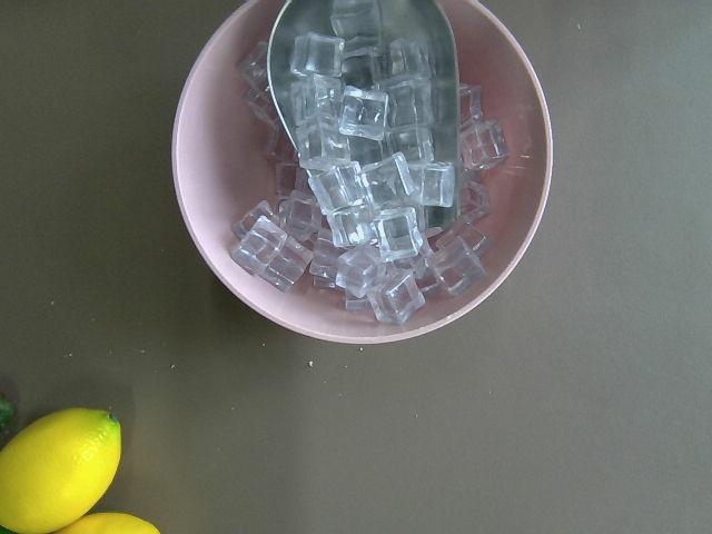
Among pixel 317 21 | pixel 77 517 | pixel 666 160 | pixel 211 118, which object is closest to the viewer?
pixel 317 21

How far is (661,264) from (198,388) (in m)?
0.340

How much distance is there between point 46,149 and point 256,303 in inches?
8.67

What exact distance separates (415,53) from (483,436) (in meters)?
0.258

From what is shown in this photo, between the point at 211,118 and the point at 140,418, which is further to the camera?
the point at 140,418

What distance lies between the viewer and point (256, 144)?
33.6cm

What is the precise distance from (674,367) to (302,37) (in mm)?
333

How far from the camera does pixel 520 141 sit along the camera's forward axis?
0.971 feet

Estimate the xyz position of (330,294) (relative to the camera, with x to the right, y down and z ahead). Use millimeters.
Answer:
(-17, 18, 322)

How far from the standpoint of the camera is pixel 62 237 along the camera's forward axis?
36.7 centimetres

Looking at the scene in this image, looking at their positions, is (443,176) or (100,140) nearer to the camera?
(443,176)

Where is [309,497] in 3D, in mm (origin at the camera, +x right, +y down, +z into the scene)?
(-34, 166, 367)

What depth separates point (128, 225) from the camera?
1.204 ft

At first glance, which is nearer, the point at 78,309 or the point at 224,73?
the point at 224,73

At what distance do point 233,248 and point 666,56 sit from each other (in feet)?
1.081

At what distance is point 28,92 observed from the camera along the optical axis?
14.45 inches

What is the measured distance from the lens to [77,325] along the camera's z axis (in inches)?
14.46

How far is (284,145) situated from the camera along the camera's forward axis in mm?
337

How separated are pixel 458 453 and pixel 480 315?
99 millimetres

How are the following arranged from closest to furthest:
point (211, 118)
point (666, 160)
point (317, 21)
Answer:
point (317, 21)
point (211, 118)
point (666, 160)

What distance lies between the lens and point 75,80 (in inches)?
14.44

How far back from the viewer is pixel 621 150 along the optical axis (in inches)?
14.31

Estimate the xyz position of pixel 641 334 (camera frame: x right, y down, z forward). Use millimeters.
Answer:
(201, 49, 364)
